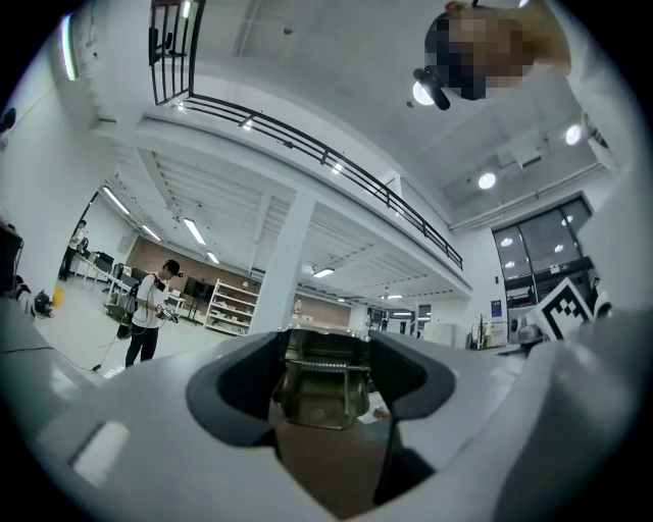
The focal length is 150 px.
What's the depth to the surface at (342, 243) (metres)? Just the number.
2.67
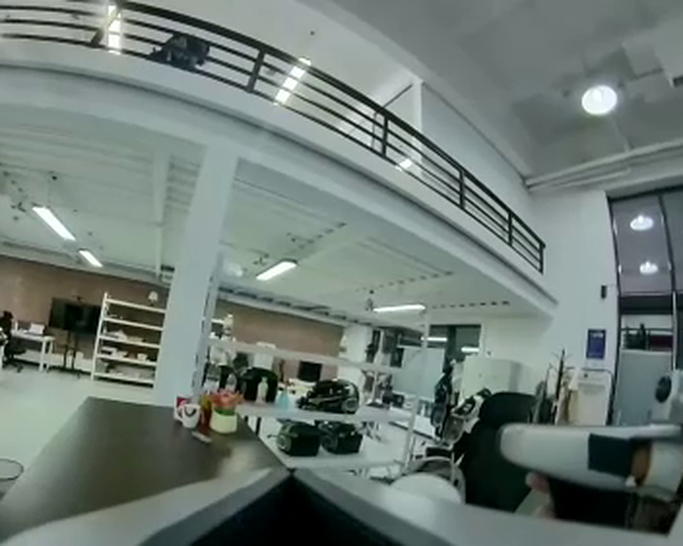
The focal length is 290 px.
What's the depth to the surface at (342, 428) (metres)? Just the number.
2.26
